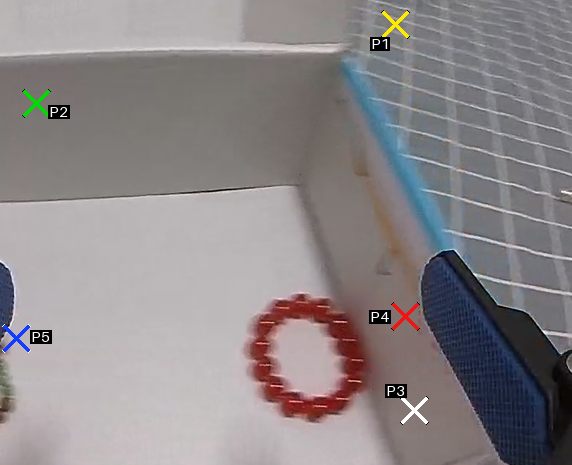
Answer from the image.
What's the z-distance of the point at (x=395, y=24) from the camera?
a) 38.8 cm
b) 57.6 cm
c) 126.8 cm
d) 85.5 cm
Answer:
b
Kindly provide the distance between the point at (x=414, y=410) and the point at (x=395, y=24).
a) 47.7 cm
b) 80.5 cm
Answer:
a
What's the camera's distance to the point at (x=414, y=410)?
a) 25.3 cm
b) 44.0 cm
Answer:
a
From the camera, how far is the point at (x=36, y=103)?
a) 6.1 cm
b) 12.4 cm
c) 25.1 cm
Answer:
c
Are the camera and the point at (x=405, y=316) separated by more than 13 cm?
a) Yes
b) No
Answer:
a
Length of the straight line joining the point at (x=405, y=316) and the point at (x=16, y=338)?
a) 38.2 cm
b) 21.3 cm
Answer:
b
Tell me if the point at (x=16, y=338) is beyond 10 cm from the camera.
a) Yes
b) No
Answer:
a
